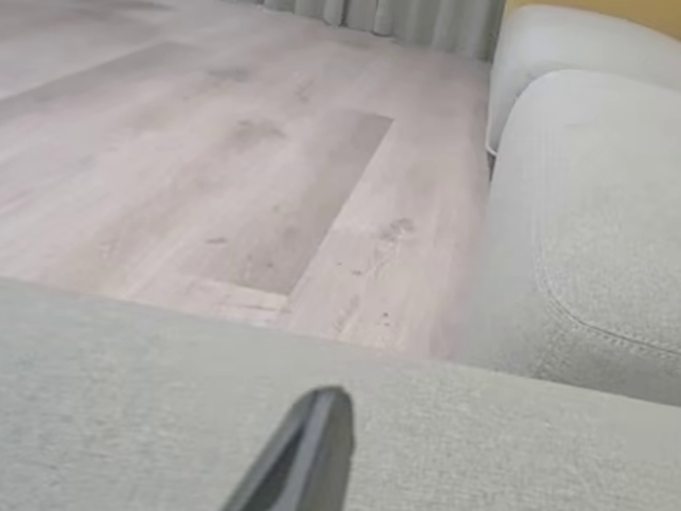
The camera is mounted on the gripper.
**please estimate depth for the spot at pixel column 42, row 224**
Somewhere near 1.37 m.

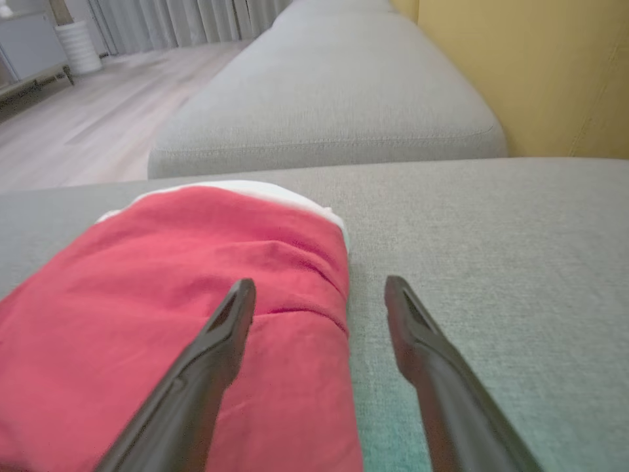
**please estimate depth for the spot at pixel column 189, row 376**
Somewhere near 0.07 m.

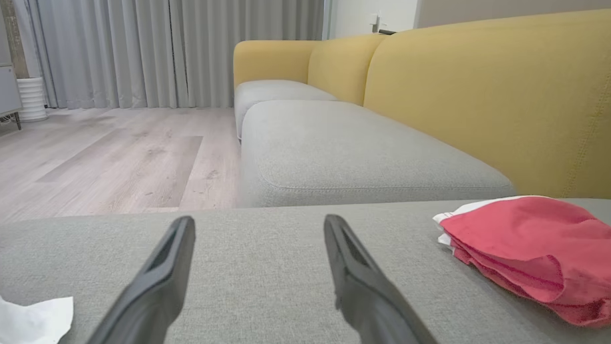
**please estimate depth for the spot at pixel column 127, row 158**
Somewhere near 1.74 m.

